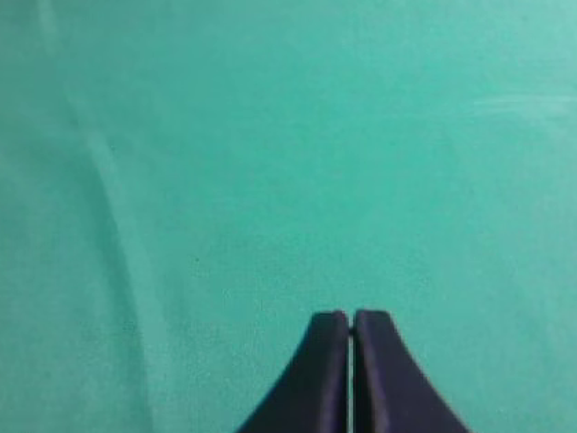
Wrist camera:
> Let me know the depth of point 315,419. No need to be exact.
8 cm.
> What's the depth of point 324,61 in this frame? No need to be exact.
43 cm.
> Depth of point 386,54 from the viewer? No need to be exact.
42 cm.
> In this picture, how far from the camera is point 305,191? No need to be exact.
34 cm.
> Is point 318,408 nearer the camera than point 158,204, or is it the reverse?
Point 318,408.
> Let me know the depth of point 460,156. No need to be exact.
35 cm.
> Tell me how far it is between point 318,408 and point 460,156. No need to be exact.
28 cm.
